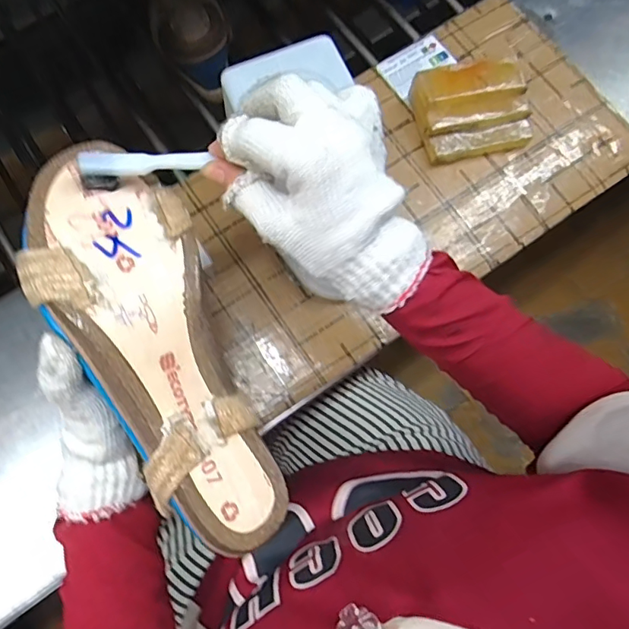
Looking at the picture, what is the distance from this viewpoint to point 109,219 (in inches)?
11.18

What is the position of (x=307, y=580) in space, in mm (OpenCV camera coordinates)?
(-5, 138, 268)

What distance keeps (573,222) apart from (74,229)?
142.5cm

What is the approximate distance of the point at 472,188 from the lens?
19.27 inches

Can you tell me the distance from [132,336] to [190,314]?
1.41 inches

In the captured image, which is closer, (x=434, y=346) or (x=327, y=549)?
(x=327, y=549)

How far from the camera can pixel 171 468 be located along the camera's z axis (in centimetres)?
27.7

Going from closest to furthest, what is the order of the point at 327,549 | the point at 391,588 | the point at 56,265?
the point at 391,588 → the point at 56,265 → the point at 327,549

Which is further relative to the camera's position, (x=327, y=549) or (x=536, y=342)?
(x=536, y=342)

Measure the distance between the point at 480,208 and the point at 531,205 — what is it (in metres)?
0.049

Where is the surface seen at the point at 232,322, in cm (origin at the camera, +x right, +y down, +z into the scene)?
(-7.4, 0.7, 44.4)

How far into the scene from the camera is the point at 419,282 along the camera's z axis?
0.994ft

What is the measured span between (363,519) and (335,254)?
15.6 cm

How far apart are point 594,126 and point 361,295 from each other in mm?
376

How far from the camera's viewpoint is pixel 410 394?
57.6 cm

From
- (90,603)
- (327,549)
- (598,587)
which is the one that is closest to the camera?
(598,587)

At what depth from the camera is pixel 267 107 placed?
27.3cm

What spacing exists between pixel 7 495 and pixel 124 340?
0.245 meters

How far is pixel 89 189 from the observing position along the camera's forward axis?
11.32 inches

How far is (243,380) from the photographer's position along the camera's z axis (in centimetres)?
43.4

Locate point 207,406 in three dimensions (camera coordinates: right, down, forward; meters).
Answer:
(-0.063, 0.053, 0.293)

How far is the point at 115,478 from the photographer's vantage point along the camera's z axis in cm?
31.5

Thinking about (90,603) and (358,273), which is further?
(90,603)
